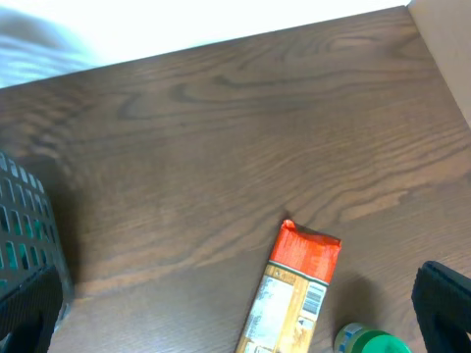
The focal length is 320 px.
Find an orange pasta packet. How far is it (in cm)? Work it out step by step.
Location: (279, 328)
Edges: (260, 285), (320, 307)
Apparent size = sqrt((320 - 260)^2 + (307 - 285)^2) = 64 px
True size: about 8.4 cm
Depth = focal length * true size / apparent size = 320 * 8.4 / 64 = 42.0 cm
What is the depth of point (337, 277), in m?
0.452
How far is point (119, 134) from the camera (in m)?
0.493
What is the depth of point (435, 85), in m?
0.550
